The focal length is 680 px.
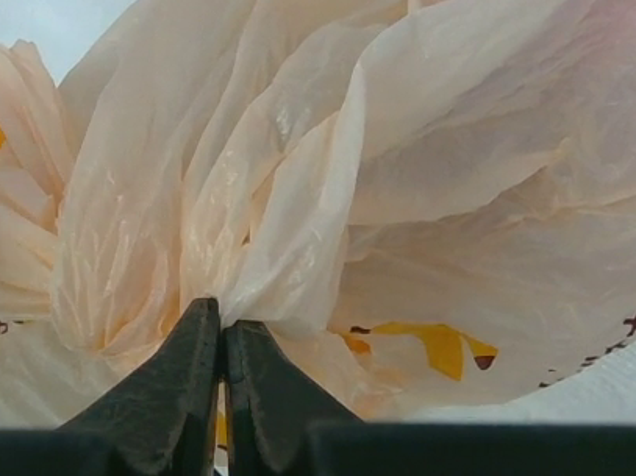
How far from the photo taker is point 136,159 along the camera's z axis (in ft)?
0.517

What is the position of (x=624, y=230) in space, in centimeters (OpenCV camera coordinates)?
(7.7, -0.2, 18.3)

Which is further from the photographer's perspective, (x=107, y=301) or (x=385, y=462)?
(x=107, y=301)

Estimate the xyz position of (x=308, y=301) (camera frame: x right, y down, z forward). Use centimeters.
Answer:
(-0.2, 1.2, 13.0)

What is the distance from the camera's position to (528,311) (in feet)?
0.576

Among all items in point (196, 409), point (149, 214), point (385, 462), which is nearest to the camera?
point (385, 462)

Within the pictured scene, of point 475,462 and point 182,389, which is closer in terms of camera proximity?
point 475,462

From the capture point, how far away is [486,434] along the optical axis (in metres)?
0.035

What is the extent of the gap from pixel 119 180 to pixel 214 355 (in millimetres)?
64

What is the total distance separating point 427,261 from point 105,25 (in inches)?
12.57

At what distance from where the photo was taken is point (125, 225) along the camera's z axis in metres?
0.152

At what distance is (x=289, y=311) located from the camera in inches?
5.12

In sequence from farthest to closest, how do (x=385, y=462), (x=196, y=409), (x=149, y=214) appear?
(x=149, y=214) > (x=196, y=409) > (x=385, y=462)

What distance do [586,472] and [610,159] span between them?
0.154 m

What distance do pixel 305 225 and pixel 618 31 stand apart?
9.1cm

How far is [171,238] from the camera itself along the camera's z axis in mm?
150

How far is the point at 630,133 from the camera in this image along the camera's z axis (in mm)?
174

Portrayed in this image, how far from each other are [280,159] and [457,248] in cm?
5.8

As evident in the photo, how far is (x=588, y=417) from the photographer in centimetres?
26.7

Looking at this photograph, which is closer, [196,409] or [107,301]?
[196,409]

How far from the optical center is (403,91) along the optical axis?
143mm

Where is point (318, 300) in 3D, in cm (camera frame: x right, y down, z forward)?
(0.0, 1.2, 13.1)

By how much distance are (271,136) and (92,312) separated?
0.059 metres
